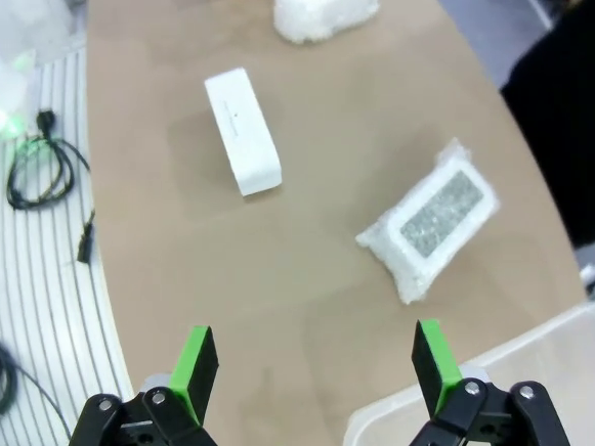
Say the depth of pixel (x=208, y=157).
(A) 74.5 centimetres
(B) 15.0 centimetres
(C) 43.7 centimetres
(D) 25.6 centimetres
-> (C)
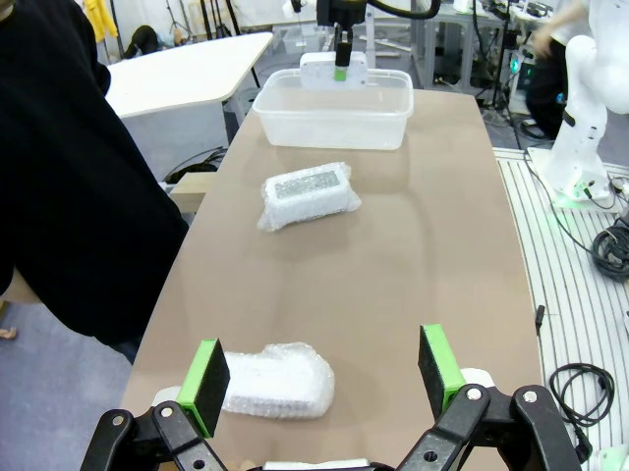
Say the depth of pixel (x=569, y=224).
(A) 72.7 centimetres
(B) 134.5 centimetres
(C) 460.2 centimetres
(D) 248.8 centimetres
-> (A)
